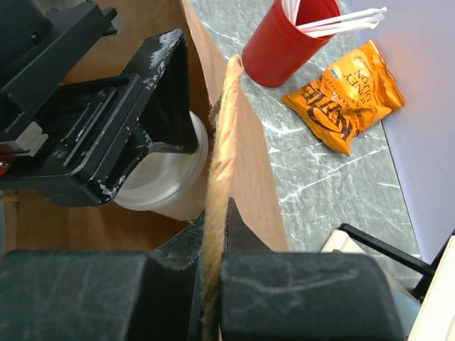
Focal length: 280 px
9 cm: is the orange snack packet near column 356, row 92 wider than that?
Yes
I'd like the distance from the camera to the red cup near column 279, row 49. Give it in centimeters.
44.2 cm
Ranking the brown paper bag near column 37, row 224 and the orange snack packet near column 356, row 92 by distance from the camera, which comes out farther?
The orange snack packet
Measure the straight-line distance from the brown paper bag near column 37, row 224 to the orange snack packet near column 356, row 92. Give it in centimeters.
58.6 cm
